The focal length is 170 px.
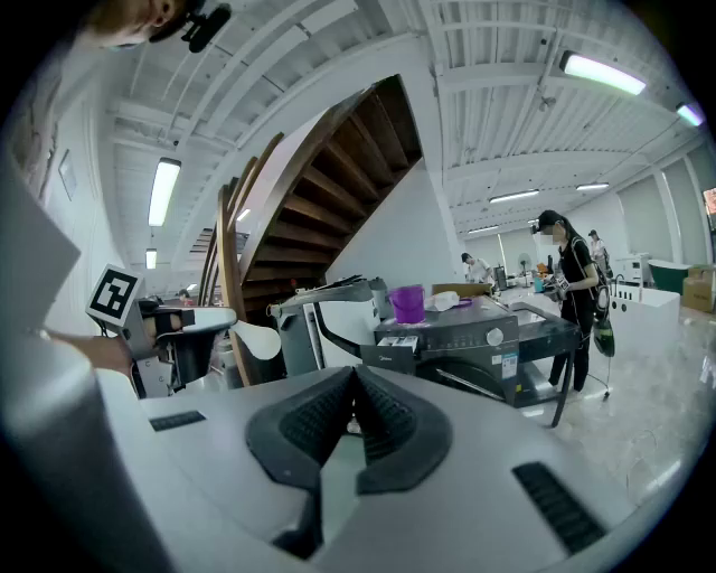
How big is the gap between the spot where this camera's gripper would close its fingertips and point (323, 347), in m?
0.942

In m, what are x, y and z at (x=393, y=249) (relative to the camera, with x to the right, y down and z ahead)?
(0.420, -0.441, 2.085)

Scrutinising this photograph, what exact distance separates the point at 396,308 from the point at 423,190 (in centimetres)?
179.8

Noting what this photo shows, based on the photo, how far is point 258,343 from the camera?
0.220 m

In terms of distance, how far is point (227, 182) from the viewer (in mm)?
1331

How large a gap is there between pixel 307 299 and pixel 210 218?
204.9 cm

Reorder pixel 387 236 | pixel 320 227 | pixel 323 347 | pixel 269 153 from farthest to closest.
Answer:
pixel 387 236 → pixel 320 227 → pixel 269 153 → pixel 323 347

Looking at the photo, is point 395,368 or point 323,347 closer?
point 395,368

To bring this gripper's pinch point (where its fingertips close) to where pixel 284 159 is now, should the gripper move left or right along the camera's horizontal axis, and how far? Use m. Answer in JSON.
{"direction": "left", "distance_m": 0.617}

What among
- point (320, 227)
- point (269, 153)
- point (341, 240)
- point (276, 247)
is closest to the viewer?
point (269, 153)

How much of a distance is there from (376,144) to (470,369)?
6.329 ft

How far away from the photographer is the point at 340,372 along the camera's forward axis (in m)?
0.097

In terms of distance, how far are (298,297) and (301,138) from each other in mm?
1269

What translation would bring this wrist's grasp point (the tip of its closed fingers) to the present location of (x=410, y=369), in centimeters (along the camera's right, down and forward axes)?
(17.9, 24.3, 42.4)

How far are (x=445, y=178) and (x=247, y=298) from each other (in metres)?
3.107

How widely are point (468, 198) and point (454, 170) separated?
153.3 centimetres

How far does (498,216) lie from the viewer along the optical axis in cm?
376.9

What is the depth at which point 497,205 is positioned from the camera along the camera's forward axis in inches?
130.65

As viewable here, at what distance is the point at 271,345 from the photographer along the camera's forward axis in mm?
228

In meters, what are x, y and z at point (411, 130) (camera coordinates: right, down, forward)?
(0.544, -1.637, 1.388)

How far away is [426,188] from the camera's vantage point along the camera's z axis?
73.23 inches

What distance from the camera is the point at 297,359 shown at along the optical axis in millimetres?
1035

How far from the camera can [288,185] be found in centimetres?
108.3

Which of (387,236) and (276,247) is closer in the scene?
(276,247)

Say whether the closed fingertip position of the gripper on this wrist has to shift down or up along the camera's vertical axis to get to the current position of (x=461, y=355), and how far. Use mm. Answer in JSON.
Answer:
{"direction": "down", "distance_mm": 230}

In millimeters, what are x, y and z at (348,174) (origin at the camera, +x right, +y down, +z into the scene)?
(-109, -1035, 1424)

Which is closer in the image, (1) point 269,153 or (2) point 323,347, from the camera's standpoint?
(2) point 323,347
